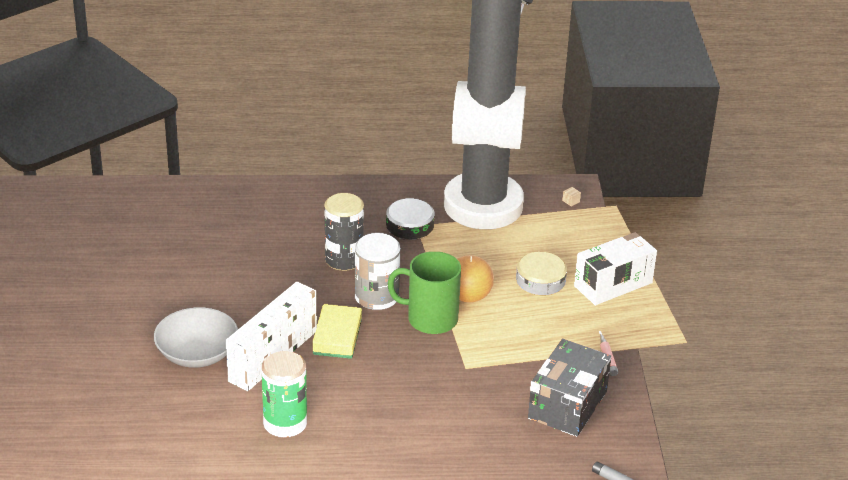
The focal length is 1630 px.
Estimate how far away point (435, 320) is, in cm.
264.5
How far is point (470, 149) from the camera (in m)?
2.840
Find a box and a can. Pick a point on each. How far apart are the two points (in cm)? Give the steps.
Box: at (271, 334), depth ≈ 253.8 cm
Can: at (410, 219), depth ≈ 285.3 cm
Difference across the image ≈ 28.1 cm
Depth difference = 285.3 − 253.8 = 31.5 cm
Distance = √(difference across the image² + depth difference²) = √(28.1² + 31.5²) = 42.2 cm
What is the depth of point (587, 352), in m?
2.520
